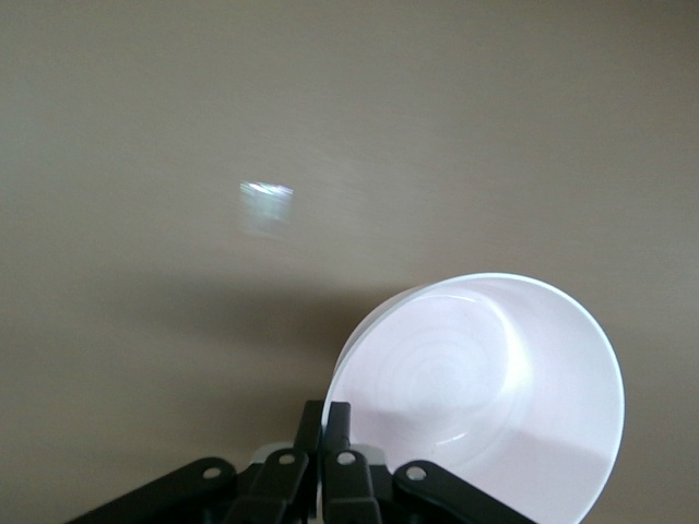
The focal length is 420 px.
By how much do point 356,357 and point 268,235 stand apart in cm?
9.2

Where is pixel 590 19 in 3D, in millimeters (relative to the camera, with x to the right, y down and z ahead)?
(135, -141, 238)

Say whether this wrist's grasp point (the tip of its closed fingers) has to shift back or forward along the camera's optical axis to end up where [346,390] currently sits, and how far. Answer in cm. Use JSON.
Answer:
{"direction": "forward", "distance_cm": 2.7}

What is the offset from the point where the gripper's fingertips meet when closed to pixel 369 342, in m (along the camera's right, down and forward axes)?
(0.018, -0.028, 0.029)

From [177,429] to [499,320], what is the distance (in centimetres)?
19.4

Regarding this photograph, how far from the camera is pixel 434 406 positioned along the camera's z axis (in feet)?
0.661

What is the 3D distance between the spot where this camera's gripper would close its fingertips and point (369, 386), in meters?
0.037

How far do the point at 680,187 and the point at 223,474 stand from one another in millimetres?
284

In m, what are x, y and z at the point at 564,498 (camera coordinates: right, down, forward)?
(0.083, 0.092, 0.166)

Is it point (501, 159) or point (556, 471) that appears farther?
point (501, 159)

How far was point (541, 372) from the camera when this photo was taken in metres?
0.188

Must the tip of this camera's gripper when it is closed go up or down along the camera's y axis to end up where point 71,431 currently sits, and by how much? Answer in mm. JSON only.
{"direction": "down", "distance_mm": 36}

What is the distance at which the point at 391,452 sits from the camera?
0.195 metres

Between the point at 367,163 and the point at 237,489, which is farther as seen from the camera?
the point at 367,163

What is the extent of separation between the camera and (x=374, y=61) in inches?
9.29

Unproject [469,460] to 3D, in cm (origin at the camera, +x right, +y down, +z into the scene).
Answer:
(5.4, 9.0, 19.6)

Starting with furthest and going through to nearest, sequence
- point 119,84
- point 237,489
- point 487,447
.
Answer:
point 119,84, point 487,447, point 237,489

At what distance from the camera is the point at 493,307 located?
192 mm

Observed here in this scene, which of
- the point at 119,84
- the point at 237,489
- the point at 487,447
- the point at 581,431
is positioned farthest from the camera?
the point at 119,84

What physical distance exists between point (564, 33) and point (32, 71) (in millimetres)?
298

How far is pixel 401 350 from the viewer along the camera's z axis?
0.196 meters

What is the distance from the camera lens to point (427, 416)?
20.1 centimetres

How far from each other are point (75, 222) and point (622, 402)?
0.926 feet

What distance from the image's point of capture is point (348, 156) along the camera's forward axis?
241mm

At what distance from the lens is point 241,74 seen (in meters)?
0.234

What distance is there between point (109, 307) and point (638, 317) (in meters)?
0.313

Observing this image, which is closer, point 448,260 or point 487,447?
point 487,447
